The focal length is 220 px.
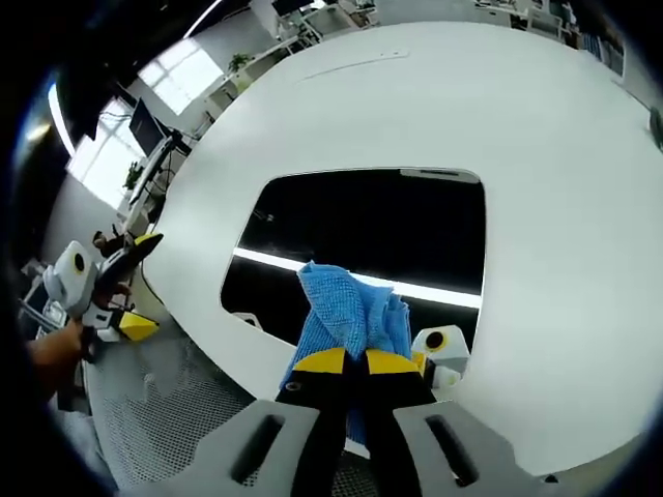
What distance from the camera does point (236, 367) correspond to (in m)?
0.17

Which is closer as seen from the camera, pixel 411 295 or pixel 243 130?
pixel 411 295

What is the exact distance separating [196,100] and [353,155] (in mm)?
4992

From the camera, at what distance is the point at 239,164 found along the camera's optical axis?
0.32 m

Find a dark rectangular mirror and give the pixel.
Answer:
[363,223]

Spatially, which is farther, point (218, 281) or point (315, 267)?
point (218, 281)

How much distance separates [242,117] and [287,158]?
0.37 meters

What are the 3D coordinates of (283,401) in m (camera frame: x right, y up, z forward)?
(-0.021, -0.052, 0.061)

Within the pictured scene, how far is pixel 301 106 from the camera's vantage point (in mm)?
327

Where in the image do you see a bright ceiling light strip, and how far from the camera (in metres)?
(425,293), 0.129 metres

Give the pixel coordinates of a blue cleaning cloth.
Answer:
(347, 305)

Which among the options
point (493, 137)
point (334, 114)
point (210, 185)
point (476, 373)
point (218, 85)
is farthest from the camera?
point (218, 85)

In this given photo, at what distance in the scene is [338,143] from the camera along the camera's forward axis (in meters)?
0.23

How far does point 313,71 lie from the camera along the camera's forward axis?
42.6cm

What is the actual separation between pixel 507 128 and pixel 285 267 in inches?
10.43

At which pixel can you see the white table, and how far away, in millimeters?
(414, 103), 216 millimeters

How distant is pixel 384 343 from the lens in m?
0.11

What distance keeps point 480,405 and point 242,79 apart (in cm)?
407.1

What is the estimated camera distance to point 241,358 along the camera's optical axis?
0.555 feet

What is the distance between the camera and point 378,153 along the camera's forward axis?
199mm

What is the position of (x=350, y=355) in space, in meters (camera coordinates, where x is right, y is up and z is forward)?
(0.004, -0.052, 0.100)
